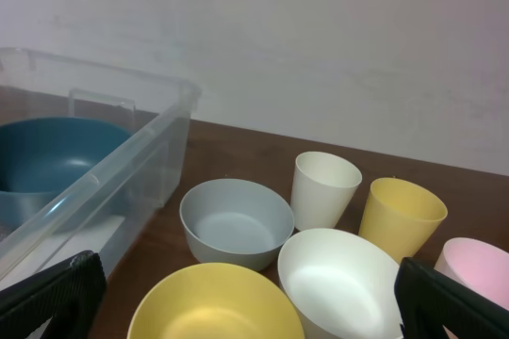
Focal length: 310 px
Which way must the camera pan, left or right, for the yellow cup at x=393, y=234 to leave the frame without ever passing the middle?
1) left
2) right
1)
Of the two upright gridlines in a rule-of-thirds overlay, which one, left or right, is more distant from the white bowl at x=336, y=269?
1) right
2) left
2)
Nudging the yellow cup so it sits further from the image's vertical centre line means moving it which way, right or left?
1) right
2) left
1)
